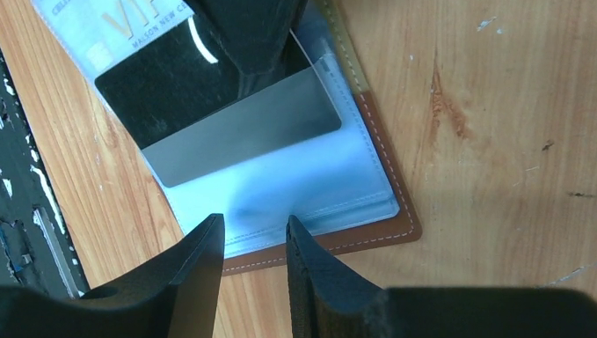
Has point x=534, y=76 got more than 0.23 meters of space between it and the camera? True or false? False.
depth from camera for point x=367, y=2
(in m) 0.119 meters.
From the camera's viewpoint, is point x=54, y=121 closer in than point x=561, y=187? True or false? False.
Looking at this photo, what's the depth of point x=569, y=9 (m)? 0.105 meters.
Point x=346, y=99 is how far from the camera (m)? 0.126 meters.
Please report the distance between the lens and point x=363, y=99. (in m) 0.130 meters.
Give the 3D distance separating point x=534, y=76 and point x=54, y=121. (in m) 0.204 meters.
